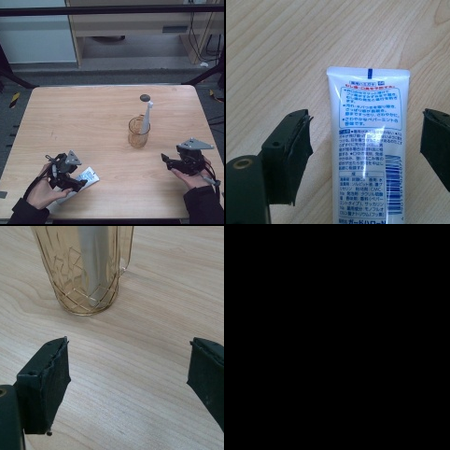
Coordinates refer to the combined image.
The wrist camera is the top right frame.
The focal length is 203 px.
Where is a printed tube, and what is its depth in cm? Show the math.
Pixel: (369, 140)
Opposite edges: (332, 145), (404, 145)
Size in the image = 404 − 332 = 72 px
True size ≈ 4.5 cm
Depth = focal length × true size ÷ size in the image = 203 × 4.5 ÷ 72 = 12.7 cm
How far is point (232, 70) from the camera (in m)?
0.161
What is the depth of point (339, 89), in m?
0.143
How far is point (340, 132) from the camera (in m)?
0.128
